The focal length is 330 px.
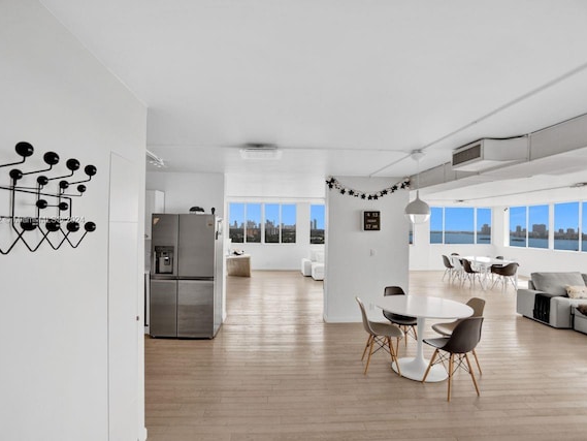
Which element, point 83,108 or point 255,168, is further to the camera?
point 255,168

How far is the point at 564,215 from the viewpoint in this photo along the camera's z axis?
1042 centimetres

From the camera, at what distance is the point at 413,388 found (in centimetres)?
355

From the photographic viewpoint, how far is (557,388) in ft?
12.0

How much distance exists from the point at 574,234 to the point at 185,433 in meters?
11.9

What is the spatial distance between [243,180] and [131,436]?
491cm

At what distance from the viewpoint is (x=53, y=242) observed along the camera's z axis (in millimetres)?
1451

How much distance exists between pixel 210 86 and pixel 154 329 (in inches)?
162

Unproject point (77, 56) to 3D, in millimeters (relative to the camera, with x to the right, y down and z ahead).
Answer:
(-1094, -831, 1638)

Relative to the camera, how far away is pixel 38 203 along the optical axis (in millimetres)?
1285

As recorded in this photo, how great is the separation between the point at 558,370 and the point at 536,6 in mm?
4462

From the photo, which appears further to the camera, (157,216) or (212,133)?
(157,216)

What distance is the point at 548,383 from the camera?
12.3 ft

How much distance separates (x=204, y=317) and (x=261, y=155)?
2750mm

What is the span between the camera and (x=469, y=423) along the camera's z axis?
2.95 meters

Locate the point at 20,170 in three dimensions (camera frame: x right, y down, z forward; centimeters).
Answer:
(-103, -19, 121)

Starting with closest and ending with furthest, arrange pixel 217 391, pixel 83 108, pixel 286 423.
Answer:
1. pixel 83 108
2. pixel 286 423
3. pixel 217 391

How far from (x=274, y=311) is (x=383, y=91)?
517 cm

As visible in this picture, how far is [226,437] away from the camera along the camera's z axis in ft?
8.77

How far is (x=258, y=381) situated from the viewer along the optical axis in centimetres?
364

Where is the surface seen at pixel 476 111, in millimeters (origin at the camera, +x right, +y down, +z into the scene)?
(1472, -883, 2678)

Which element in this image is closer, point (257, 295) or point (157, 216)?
point (157, 216)

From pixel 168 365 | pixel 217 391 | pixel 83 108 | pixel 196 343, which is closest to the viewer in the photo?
pixel 83 108
